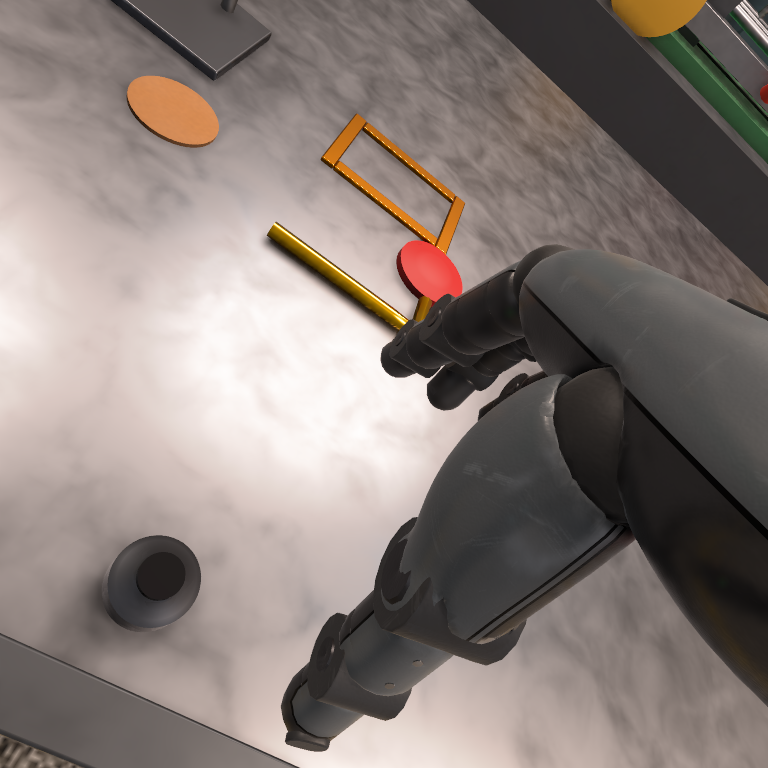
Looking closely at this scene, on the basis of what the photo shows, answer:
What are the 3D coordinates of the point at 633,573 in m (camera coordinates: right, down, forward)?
(0.266, 0.202, 0.597)

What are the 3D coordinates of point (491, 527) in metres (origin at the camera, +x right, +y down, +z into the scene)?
(0.017, 0.023, 0.089)

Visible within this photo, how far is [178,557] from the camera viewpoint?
33.4 centimetres

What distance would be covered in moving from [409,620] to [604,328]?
0.199ft

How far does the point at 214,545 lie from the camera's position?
14.70 inches

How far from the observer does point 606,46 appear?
1.62 meters

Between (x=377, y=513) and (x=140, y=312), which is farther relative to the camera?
(x=377, y=513)

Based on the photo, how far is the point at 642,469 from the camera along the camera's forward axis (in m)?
0.07

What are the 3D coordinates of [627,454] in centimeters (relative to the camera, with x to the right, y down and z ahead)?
(3.2, 0.9, 7.5)

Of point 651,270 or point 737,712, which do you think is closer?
point 651,270

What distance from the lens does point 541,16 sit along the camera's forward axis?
1.61 m

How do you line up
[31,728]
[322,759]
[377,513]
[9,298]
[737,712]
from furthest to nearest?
1. [737,712]
2. [377,513]
3. [9,298]
4. [322,759]
5. [31,728]

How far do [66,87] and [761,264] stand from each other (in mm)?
2164

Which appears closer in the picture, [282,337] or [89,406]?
[89,406]

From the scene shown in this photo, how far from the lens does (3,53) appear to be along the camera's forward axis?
46.0 cm

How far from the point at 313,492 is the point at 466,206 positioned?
1.593 ft

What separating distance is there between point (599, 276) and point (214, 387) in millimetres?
365

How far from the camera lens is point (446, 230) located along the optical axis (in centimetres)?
69.0

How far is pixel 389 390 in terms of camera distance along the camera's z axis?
0.52 m

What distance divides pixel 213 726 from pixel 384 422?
0.858 feet

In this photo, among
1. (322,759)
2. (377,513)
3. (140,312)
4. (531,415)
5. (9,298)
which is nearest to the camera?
(531,415)

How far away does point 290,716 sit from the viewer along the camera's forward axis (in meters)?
0.13

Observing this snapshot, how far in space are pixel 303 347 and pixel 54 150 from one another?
0.25 m
